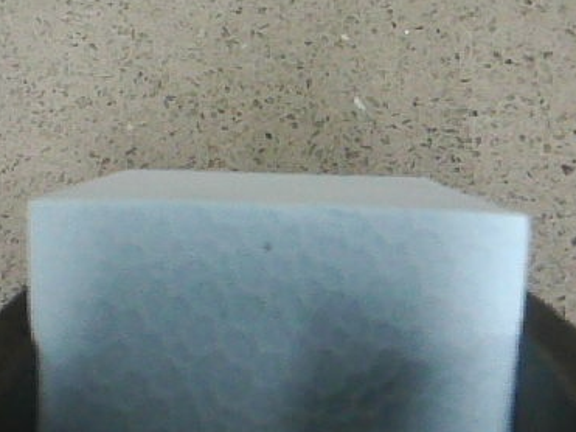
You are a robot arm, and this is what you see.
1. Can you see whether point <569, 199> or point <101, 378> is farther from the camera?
point <569, 199>
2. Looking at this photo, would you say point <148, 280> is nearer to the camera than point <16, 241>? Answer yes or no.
yes
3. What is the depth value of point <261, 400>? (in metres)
approximately 0.092 metres
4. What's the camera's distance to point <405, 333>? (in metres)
approximately 0.091 metres
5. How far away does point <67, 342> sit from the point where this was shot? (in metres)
approximately 0.091 metres
